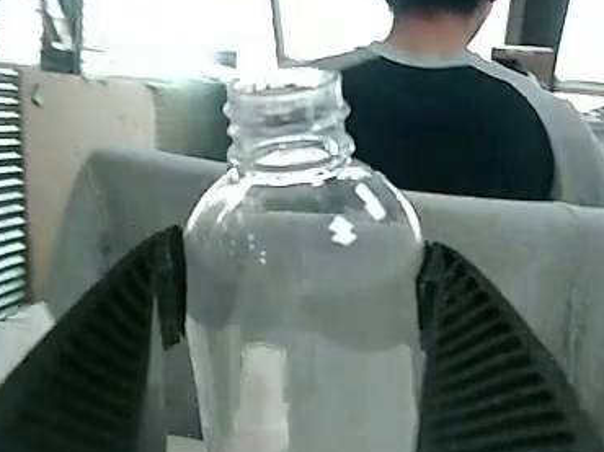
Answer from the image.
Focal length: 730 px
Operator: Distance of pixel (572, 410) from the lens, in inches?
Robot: 3.7
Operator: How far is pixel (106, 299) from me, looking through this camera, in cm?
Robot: 11.2
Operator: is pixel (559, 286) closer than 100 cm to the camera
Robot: Yes
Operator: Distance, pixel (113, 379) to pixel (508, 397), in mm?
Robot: 52
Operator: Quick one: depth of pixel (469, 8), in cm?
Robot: 82.6
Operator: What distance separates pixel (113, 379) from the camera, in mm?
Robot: 102
